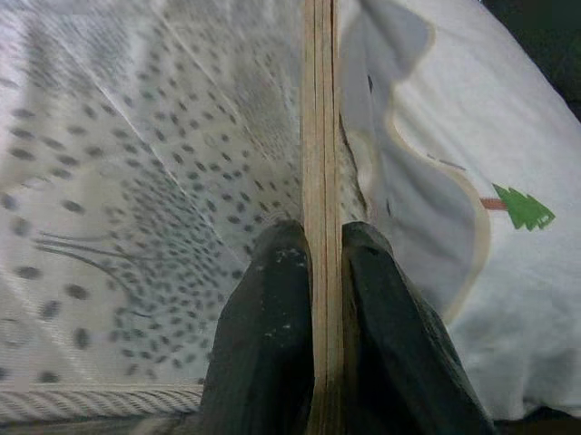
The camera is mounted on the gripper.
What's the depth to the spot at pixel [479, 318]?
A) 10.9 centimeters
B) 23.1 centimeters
B
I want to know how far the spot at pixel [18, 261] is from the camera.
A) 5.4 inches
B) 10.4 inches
A
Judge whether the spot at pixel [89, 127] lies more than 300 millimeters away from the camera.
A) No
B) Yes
A
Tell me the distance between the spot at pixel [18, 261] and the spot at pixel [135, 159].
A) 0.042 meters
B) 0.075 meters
B
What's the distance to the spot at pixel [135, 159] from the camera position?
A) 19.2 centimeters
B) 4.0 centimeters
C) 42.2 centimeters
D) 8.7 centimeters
A
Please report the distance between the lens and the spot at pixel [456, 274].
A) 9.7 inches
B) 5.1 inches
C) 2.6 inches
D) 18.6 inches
A
